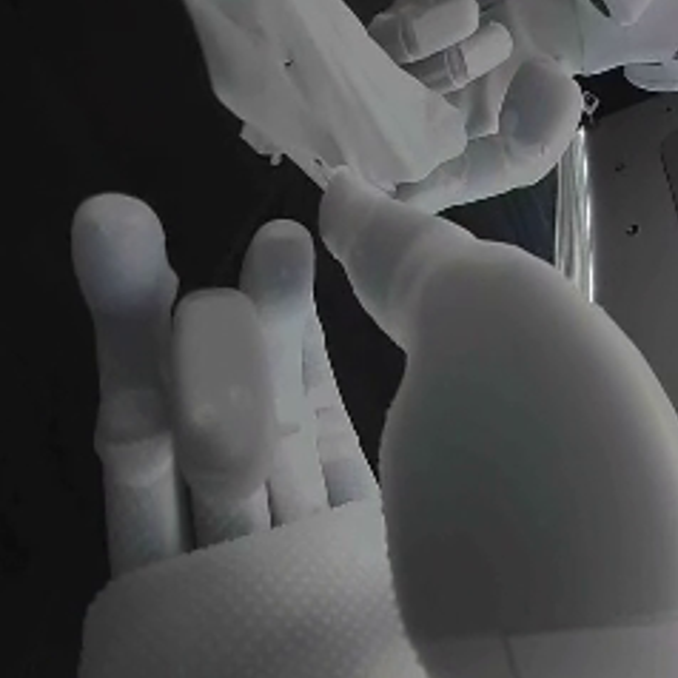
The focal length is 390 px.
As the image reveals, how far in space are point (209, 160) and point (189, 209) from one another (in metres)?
0.082

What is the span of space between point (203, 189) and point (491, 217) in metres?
1.197

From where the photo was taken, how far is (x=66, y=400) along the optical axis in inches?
16.99

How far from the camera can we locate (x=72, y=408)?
0.435 metres

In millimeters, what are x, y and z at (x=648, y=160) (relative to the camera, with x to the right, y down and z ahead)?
(1830, -869, 1718)

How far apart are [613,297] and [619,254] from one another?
0.240 metres

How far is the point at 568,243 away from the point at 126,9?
87.22 inches

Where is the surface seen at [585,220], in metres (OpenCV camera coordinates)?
(1.446, -0.566, 1.923)

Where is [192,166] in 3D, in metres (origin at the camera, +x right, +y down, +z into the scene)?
(-0.245, -0.222, 0.588)

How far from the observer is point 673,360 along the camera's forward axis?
3.804 feet

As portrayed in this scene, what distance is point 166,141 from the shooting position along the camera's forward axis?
0.558 m

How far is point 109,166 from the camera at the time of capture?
49.2cm

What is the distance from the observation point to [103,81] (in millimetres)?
483

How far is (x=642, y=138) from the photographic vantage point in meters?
1.832

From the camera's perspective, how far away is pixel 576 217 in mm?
1980

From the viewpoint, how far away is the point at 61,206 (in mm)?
442

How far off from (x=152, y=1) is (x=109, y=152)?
0.823 feet
